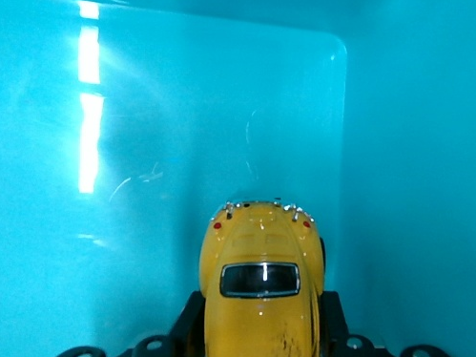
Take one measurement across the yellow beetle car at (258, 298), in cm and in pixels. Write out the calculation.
Physical size ≈ 4.0 cm
Edges: (206, 298), (318, 298)
Size in pixels = 318 - 206 = 112 px
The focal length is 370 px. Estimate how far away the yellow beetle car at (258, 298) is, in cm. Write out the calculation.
Depth = focal length × physical size / size in pixels = 370 × 4.0 / 112 = 13.2 cm
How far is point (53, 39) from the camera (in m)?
0.140
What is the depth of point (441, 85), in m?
0.114
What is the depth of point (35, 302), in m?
0.149
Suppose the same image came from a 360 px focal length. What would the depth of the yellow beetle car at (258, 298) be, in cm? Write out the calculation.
Depth = focal length × physical size / size in pixels = 360 × 4.0 / 112 = 12.9 cm
